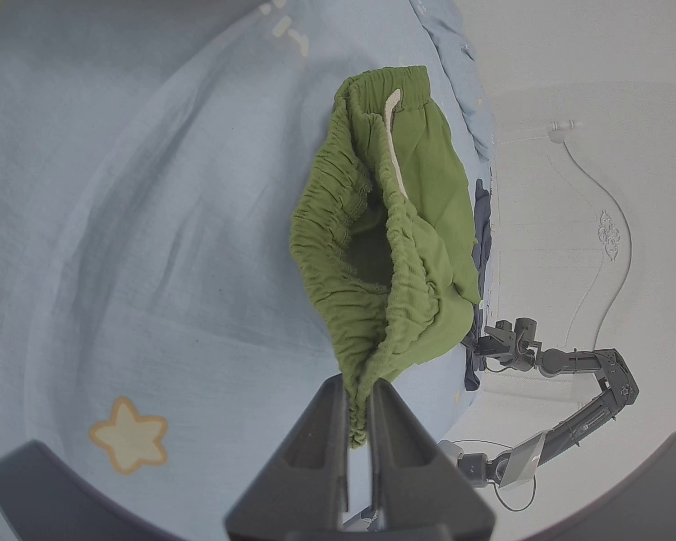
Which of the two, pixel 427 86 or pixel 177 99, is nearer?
pixel 177 99

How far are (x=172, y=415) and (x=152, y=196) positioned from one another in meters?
0.09

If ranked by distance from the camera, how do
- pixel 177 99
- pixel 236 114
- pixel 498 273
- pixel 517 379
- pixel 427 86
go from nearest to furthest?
1. pixel 177 99
2. pixel 236 114
3. pixel 427 86
4. pixel 517 379
5. pixel 498 273

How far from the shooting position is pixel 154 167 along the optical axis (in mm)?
77

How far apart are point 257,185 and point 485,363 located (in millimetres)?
812

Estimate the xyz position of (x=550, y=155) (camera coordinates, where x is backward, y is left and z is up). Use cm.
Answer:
(-82.8, -108.4, 58.1)

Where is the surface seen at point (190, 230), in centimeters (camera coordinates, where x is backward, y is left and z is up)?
(-9.3, 6.5, 1.7)

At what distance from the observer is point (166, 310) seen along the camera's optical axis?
0.09 m

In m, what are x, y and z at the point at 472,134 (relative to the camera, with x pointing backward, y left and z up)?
(-0.654, -0.462, 0.472)

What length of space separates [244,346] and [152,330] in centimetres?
4.5

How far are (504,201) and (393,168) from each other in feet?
3.89

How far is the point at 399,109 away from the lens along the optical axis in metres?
0.13

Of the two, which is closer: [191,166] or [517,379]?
[191,166]

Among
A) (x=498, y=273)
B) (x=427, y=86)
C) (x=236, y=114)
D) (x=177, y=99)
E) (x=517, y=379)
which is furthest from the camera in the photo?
(x=498, y=273)

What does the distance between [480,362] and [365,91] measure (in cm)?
78.9

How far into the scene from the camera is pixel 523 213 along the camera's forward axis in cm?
87.2

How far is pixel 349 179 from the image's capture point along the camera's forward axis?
0.387 feet

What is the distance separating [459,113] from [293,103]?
682 millimetres

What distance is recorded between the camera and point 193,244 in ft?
0.31

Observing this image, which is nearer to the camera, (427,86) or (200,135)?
(200,135)

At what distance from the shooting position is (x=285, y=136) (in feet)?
0.41

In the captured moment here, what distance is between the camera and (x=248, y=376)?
11.5 centimetres

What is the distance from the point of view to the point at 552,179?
2.639ft
